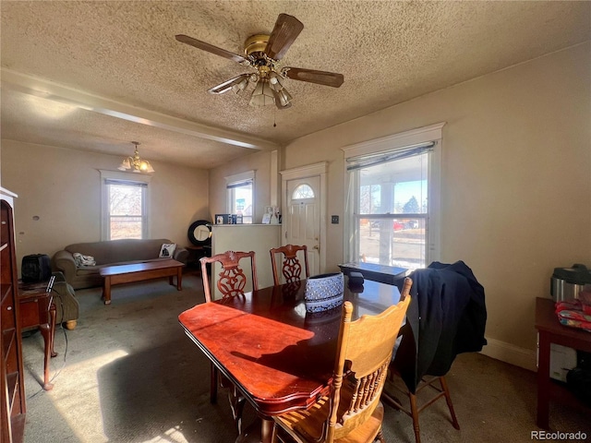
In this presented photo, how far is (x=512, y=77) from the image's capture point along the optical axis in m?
2.16

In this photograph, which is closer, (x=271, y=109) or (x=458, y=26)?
(x=458, y=26)

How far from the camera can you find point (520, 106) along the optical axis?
2125 mm

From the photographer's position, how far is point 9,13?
5.29 ft

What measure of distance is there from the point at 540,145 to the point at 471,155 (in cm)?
48

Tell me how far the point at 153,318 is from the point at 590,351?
13.2 ft

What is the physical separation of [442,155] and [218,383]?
304 centimetres

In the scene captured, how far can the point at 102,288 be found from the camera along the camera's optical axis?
4465mm

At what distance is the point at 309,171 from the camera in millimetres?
3939

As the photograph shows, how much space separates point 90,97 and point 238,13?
2.15 meters

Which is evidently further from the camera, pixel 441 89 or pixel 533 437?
pixel 441 89

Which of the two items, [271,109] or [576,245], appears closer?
[576,245]

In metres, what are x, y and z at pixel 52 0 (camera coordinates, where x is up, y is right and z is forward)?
(1.40, -1.54, 1.51)

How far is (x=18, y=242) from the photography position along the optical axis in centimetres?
431

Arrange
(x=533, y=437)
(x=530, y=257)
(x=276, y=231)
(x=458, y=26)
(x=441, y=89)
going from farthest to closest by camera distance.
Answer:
(x=276, y=231) → (x=441, y=89) → (x=530, y=257) → (x=458, y=26) → (x=533, y=437)

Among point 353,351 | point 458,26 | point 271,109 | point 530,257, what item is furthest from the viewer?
point 271,109

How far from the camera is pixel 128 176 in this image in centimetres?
545

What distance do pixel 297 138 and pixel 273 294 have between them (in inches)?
123

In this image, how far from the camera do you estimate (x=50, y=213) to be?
15.0 ft

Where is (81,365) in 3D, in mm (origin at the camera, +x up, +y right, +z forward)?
(-1286, -1914, 2141)

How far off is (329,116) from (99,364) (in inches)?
146

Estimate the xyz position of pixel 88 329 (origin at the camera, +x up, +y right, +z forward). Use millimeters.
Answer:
(-1274, -2456, 2832)

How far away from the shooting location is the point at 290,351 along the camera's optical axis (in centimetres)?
109
